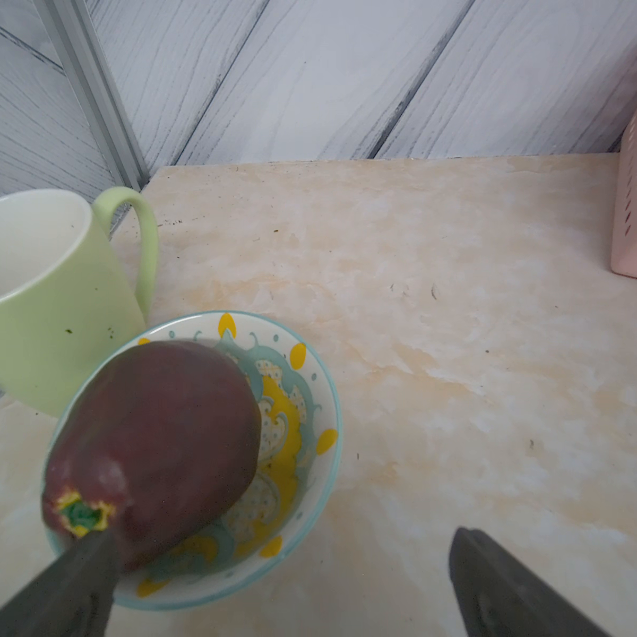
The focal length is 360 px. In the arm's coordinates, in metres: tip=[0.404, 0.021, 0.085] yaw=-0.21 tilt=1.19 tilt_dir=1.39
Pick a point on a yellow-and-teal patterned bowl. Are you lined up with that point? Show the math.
Yellow-and-teal patterned bowl: at (308, 441)
Spot straight below the gripper: (276, 554)
Gap right in the image ≈ 0.014 m
Gap up in the image ≈ 0.041 m
Image right, in the arm's axes = (cos(yaw), sin(yaw)) = (cos(-0.21), sin(-0.21)) = (0.978, -0.208)
Image up, in the arm's axes = (-sin(yaw), cos(yaw)) = (0.208, 0.978)
Move = gap right × image right + gap up × image up = 0.014 × (0.978, -0.208) + 0.041 × (0.208, 0.978) = (0.022, 0.037) m
Target = tip + move = (0.404, 0.021) + (0.022, 0.037) = (0.426, 0.058) m
Length of the move = √(0.022² + 0.037²) = 0.043 m
Lined up (within 0.02 m)? 0.043 ≥ 0.02, so no
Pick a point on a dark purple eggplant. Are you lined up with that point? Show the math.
Dark purple eggplant: at (158, 441)
Spot straight below the gripper: (276, 554)
Gap right in the image ≈ -0.032 m
Gap up in the image ≈ 0.023 m
Image right, in the arm's axes = (cos(yaw), sin(yaw)) = (cos(-0.21), sin(-0.21)) = (0.978, -0.208)
Image up, in the arm's axes = (-sin(yaw), cos(yaw)) = (0.208, 0.978)
Move = gap right × image right + gap up × image up = -0.032 × (0.978, -0.208) + 0.023 × (0.208, 0.978) = (-0.027, 0.029) m
Target = tip + move = (0.404, 0.021) + (-0.027, 0.029) = (0.377, 0.050) m
Length of the move = √((-0.027)² + 0.029²) = 0.040 m
Lined up (within 0.02 m)? 0.040 ≥ 0.02, so no
